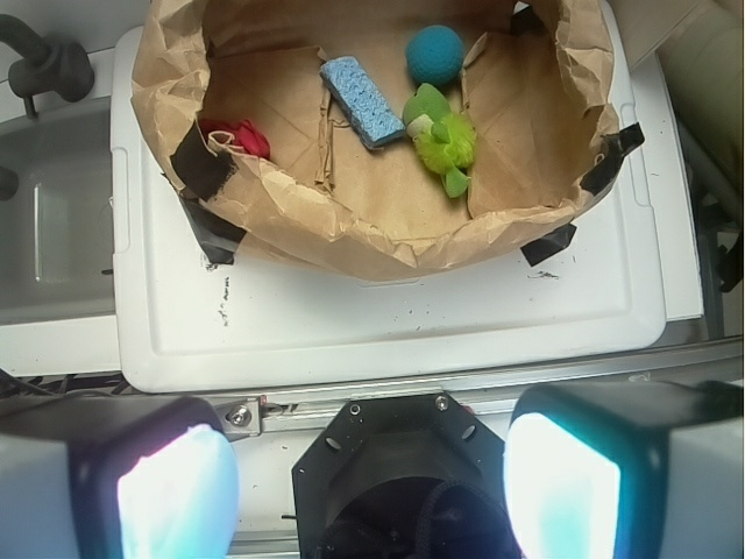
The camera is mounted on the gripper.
<question>I'd like the real length of the green animal at (444,134), please. Measure in centimeters.</question>
<answer>6.1</answer>
<question>Width of the green animal at (444,134) please. Measure in centimeters.</question>
<answer>3.9</answer>
<question>What's the z-distance of the green animal at (444,134) from the camera? Measure in centimeters.</question>
<answer>24.6</answer>
